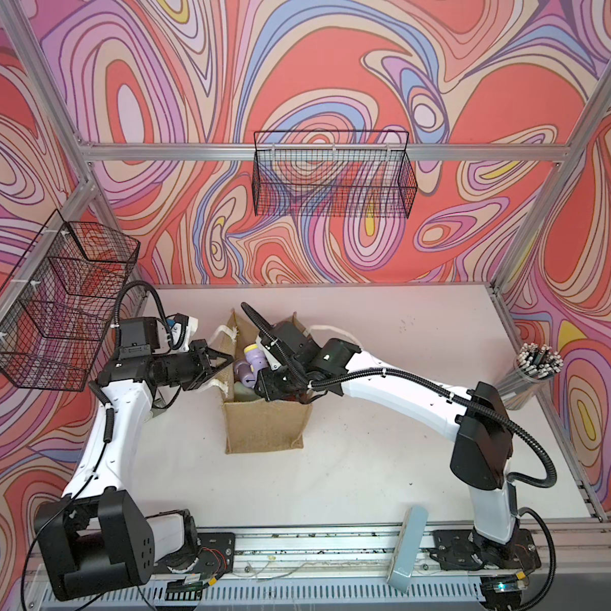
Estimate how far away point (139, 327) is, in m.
0.632
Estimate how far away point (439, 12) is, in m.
0.736
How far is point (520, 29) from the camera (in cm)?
74.5
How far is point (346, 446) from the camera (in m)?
0.895
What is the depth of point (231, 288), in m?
1.271
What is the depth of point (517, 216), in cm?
107.2
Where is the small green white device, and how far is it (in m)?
(156, 411), 0.928 m
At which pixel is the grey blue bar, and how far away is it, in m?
(416, 515), 0.773 m
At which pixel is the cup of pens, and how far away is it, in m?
(534, 366), 0.823 m
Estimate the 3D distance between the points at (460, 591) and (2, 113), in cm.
124.8
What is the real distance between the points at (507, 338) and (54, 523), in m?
1.126
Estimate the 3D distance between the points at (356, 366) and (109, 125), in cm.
81.2
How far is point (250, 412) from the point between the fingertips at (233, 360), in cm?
12.1
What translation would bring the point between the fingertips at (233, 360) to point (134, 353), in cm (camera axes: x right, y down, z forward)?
-13.7, -2.8, -15.7
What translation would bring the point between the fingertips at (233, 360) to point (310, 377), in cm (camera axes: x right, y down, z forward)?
15.7, 0.7, -19.5
